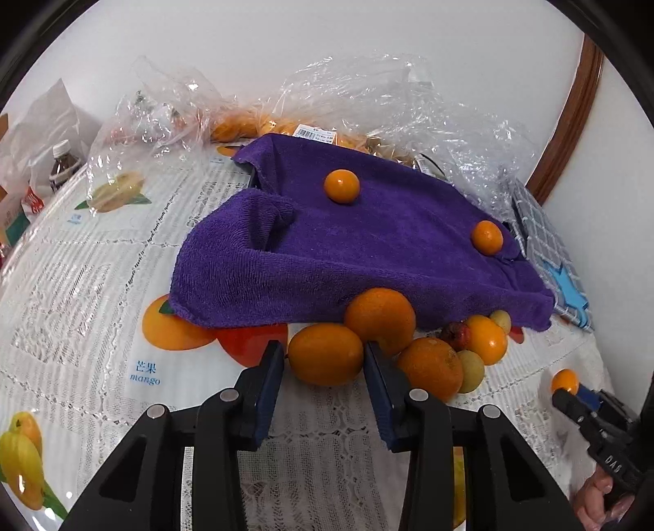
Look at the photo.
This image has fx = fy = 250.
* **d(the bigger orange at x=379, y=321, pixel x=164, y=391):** 4.4 inches
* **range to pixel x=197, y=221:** 6.9 inches
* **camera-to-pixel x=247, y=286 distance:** 4.8 inches
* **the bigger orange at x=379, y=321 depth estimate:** 4.8 inches
